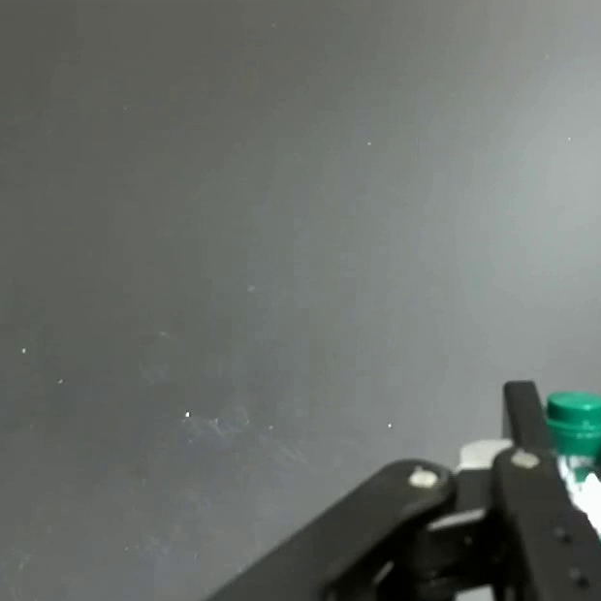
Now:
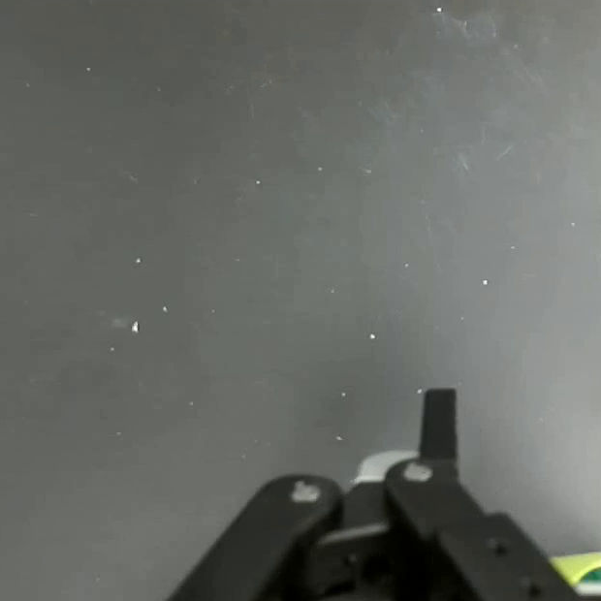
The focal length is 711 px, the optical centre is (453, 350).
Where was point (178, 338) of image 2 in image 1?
out of view
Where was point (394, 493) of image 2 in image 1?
on the gripper
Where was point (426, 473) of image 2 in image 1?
on the gripper
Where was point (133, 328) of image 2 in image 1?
out of view
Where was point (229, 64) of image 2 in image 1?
out of view
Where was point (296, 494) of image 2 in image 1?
on the gripper
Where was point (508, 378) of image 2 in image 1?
out of view
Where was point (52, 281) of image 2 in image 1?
out of view
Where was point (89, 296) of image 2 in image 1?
out of view
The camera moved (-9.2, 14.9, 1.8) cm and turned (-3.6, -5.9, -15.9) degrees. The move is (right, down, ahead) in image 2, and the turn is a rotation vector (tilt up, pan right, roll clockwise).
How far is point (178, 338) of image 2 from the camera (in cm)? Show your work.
Same point in image 1: out of view, so can't triangulate
Depth ≈ 29.5 cm
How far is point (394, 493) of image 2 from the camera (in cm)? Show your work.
Same point in image 1: it moves with the camera, so can't triangulate
Depth ≈ 11.7 cm
